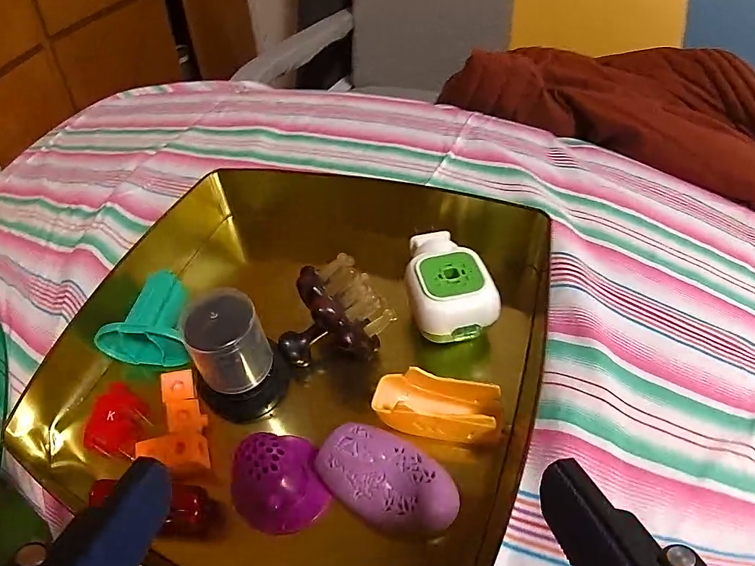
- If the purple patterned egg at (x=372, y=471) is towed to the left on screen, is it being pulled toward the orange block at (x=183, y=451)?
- yes
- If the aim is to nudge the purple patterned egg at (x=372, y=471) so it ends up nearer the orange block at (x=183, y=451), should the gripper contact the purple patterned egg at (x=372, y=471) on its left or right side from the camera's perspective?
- right
